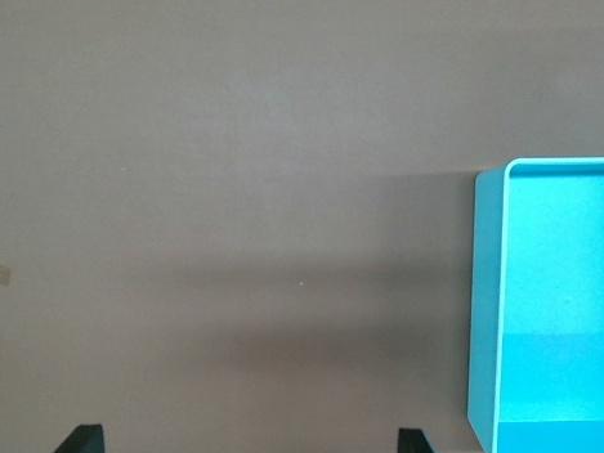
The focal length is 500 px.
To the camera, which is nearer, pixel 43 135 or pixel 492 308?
pixel 492 308

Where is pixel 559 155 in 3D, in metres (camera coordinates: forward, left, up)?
(0.566, -0.287, 0.079)

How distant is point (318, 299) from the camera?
57.4 centimetres

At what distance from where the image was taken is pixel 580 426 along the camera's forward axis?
578 mm

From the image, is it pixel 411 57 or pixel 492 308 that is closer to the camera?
pixel 492 308

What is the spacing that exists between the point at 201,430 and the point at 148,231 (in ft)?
0.815

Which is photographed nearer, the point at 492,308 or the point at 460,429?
the point at 492,308

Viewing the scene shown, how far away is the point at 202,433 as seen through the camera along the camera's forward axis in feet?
1.919

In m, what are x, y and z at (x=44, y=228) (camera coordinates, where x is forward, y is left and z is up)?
(0.560, 0.294, -0.002)

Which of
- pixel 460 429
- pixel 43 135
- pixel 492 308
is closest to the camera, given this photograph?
pixel 492 308

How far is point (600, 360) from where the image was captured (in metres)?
0.584

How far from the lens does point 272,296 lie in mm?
572

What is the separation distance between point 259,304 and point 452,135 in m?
0.288

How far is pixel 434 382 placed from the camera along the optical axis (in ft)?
1.920

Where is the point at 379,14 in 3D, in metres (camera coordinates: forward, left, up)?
(0.549, -0.082, 0.226)

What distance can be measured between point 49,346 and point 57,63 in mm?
323

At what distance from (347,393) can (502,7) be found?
1.521 feet

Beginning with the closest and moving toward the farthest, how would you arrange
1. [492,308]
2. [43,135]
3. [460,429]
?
1. [492,308]
2. [43,135]
3. [460,429]

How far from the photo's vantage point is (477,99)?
559 millimetres

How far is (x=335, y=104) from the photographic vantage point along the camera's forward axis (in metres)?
0.556

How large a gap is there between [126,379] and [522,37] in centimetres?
59.0

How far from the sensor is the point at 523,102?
0.560 metres

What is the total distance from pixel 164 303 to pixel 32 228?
0.563 ft
